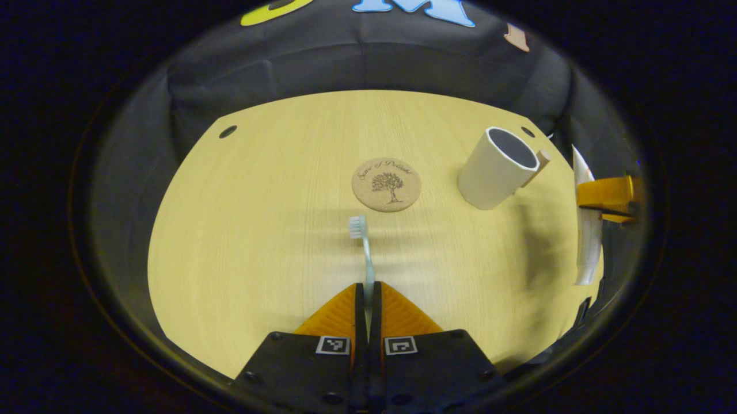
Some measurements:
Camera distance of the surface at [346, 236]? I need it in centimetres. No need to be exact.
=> 20 cm
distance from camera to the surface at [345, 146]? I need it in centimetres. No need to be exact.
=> 27 cm
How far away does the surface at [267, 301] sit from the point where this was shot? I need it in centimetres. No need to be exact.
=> 16 cm
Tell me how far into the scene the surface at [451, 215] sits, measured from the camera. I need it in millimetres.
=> 216 mm
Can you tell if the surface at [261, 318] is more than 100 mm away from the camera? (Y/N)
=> Y
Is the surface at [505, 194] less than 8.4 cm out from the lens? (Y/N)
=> N
